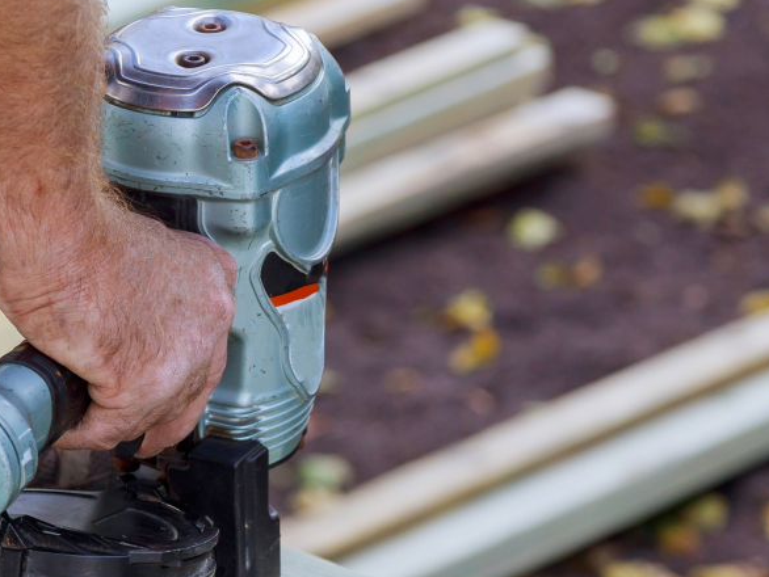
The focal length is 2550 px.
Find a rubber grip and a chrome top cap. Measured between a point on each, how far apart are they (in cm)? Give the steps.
Rubber grip: at (57, 388), depth ≈ 113.9 cm
Chrome top cap: at (205, 59), depth ≈ 119.8 cm
Offset in the image plane ≈ 16.8 cm
Depth offset = 119.8 − 113.9 = 5.9 cm
Straight-line distance = √(offset in the image plane² + depth offset²) = √(16.8² + 5.9²) = 17.8 cm
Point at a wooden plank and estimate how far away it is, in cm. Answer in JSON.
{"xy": [364, 192], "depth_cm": 200.4}
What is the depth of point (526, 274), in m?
2.03
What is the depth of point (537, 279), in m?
2.02
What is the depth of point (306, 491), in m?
1.81
